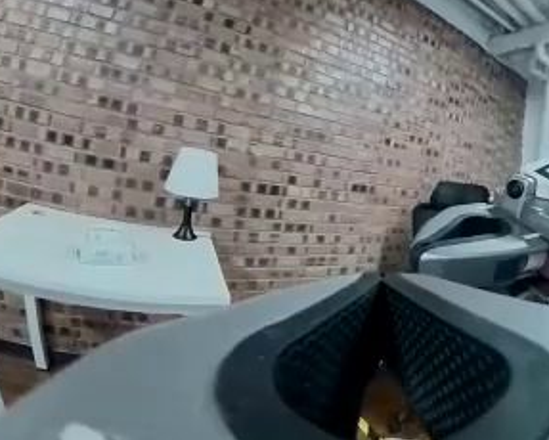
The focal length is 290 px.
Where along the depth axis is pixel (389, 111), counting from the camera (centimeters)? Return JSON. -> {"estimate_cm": 151.1}
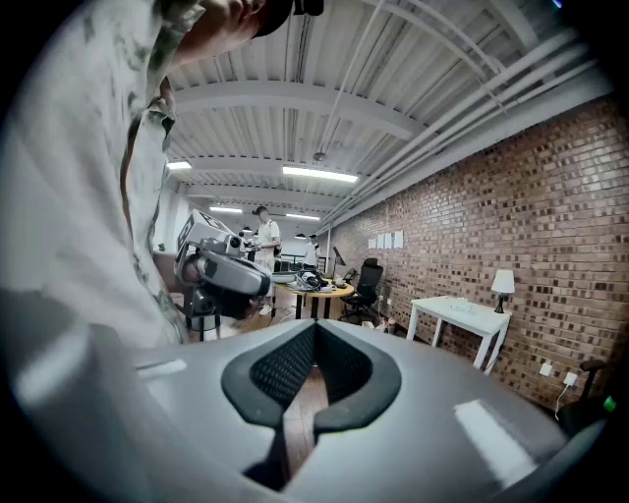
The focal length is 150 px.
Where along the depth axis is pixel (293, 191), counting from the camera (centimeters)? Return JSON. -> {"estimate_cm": 435.0}
